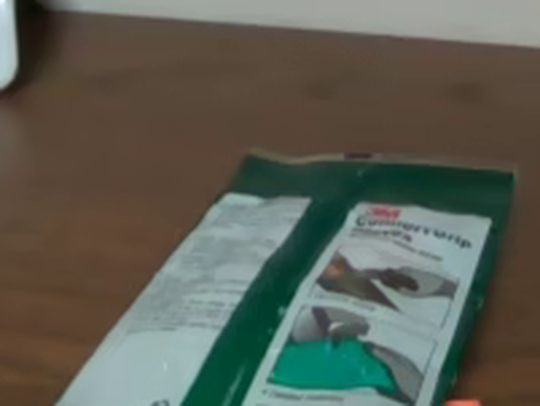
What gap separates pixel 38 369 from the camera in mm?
337

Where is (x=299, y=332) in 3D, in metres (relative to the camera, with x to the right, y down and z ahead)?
(0.011, 0.046, 0.314)

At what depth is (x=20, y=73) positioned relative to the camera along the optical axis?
1.772ft

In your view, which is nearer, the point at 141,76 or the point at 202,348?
the point at 202,348

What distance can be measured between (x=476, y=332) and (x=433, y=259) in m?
0.04

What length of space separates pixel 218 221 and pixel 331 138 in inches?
4.48

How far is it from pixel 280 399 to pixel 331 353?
25mm

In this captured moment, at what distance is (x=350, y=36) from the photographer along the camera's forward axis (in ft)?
2.02

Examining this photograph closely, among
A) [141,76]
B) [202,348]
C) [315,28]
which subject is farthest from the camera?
[315,28]

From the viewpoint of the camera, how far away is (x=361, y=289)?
1.099 feet

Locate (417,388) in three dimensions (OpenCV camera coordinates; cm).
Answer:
(4.8, 6.0, 28.6)

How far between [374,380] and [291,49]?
0.34 meters

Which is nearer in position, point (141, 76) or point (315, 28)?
point (141, 76)

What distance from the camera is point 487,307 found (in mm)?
380

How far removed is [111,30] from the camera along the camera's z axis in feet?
1.96

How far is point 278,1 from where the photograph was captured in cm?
60.9

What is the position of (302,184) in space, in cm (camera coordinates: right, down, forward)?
(1.6, -1.0, 43.2)

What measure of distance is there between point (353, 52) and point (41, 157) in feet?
0.77

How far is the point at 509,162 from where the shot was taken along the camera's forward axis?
480mm

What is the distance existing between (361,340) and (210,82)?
274mm

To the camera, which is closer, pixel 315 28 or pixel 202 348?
pixel 202 348

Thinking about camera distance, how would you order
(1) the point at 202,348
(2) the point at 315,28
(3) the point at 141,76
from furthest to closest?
(2) the point at 315,28 > (3) the point at 141,76 > (1) the point at 202,348

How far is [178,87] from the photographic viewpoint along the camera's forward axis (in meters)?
0.53
